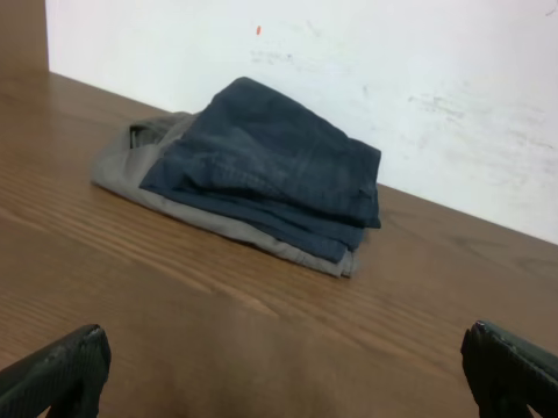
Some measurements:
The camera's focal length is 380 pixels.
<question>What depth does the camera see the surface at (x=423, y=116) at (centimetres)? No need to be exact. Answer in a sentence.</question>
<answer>The surface at (x=423, y=116) appears at a camera distance of 53 cm.</answer>
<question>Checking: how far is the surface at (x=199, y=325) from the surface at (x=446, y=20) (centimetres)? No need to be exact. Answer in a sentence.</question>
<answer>Measured in 3D, the distance from the surface at (x=199, y=325) to the surface at (x=446, y=20) is 47 cm.</answer>
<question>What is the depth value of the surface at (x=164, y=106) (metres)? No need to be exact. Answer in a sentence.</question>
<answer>The camera is separated from the surface at (x=164, y=106) by 0.63 m.</answer>
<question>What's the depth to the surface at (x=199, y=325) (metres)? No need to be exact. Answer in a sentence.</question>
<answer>The surface at (x=199, y=325) lies at roughly 0.30 m from the camera.</answer>
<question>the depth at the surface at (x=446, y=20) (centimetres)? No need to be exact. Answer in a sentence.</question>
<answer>From where the picture was taken, the surface at (x=446, y=20) is about 47 cm away.</answer>
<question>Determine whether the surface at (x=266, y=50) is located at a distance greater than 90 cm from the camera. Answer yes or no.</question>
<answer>No</answer>
